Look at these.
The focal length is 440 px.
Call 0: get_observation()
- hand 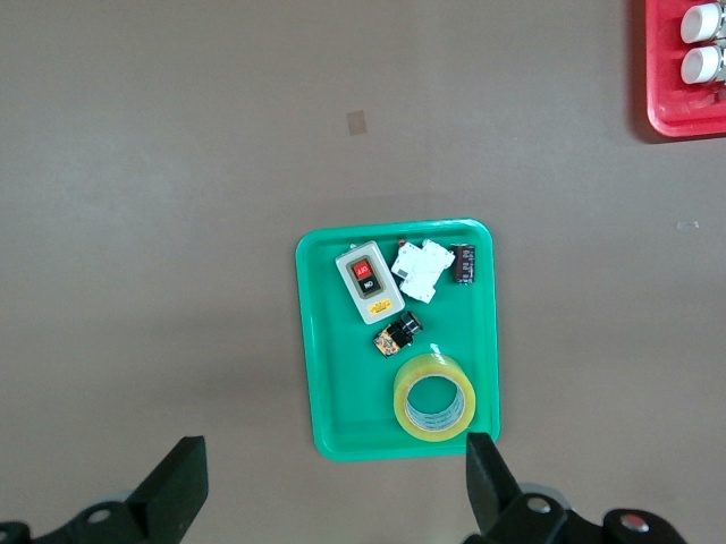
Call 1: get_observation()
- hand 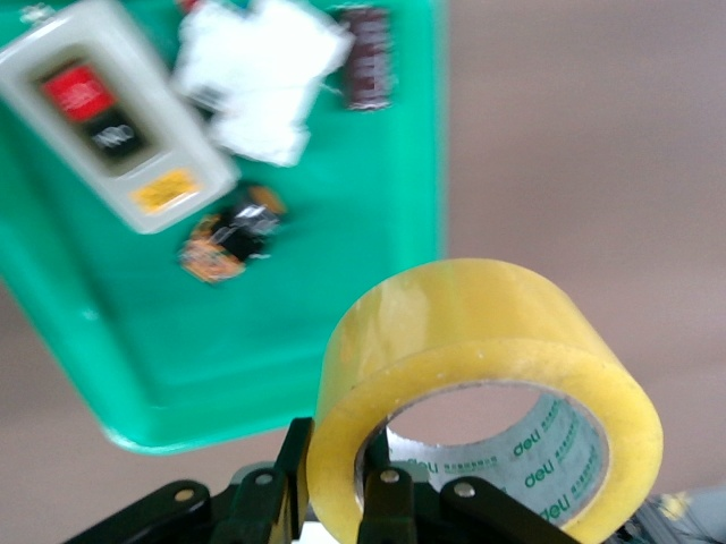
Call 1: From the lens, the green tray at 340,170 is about 0.283 metres away.
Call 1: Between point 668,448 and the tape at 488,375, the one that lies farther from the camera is point 668,448.
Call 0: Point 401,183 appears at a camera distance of 0.596 metres.
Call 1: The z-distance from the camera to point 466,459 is 0.185 metres.
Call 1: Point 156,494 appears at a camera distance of 0.111 metres.
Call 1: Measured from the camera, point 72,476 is 0.385 metres away.
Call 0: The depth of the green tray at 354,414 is 0.646 metres.
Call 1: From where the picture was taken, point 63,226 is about 0.264 metres away.
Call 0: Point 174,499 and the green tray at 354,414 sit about 0.541 metres from each other.
